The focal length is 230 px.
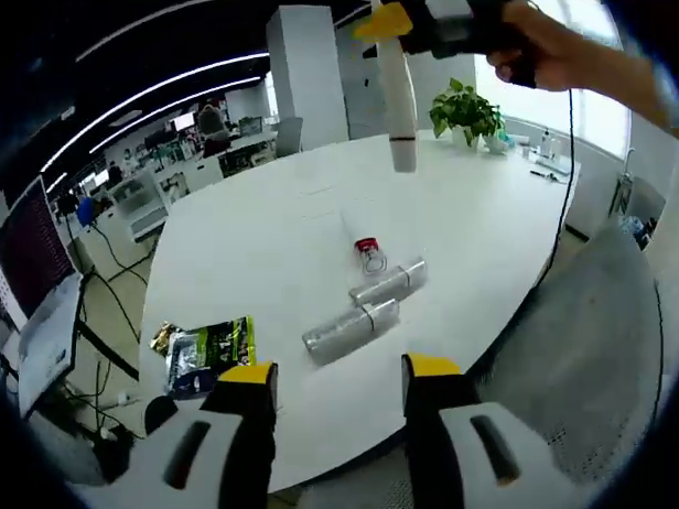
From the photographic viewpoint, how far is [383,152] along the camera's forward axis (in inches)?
37.08

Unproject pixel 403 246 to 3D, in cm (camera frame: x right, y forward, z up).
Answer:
(11.6, 40.7, 1.5)

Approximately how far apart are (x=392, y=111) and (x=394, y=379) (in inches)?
10.34

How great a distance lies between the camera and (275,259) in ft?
1.395

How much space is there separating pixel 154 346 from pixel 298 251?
0.323 metres

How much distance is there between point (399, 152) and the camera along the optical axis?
18.5cm

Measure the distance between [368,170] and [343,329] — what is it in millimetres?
633

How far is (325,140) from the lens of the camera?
9.222 feet

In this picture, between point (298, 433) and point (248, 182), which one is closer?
point (298, 433)

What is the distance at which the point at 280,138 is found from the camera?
2050 mm

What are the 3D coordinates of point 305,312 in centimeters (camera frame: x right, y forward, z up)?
(-4.7, 31.8, -8.1)

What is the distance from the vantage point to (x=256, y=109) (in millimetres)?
4441

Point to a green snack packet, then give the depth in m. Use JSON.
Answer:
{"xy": [205, 352], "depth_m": 0.269}

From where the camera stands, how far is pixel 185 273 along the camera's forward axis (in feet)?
1.402

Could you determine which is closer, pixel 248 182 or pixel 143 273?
pixel 248 182

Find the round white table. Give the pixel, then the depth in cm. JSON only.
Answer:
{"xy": [259, 224], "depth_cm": 54.8}

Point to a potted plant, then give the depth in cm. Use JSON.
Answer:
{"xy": [466, 109], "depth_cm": 77.1}

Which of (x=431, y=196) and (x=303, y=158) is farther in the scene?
(x=303, y=158)

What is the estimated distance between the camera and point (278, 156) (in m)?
2.171

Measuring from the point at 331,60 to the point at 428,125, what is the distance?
150.5 centimetres
